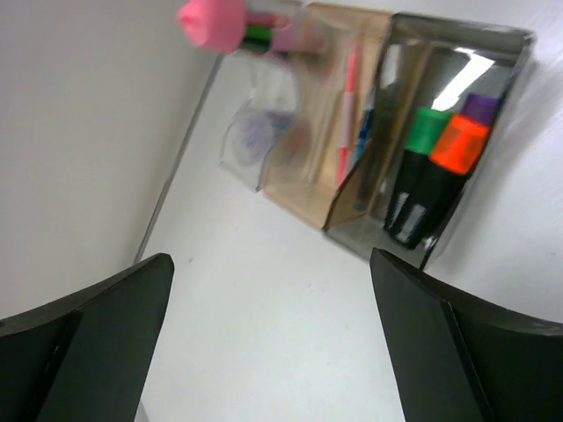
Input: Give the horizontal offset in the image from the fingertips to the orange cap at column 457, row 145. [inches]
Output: 4.8 in right, roughly.
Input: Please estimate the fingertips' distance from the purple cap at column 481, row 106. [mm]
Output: That's about 178 mm.
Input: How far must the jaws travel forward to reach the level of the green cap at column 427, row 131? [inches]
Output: I'd say 5.0 in.
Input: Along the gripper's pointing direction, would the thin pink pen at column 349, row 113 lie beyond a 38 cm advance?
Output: Nope
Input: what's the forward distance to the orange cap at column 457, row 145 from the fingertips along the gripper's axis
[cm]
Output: 9.9 cm from the fingertips.
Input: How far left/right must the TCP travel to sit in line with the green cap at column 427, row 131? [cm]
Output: Close to 11.1 cm right.
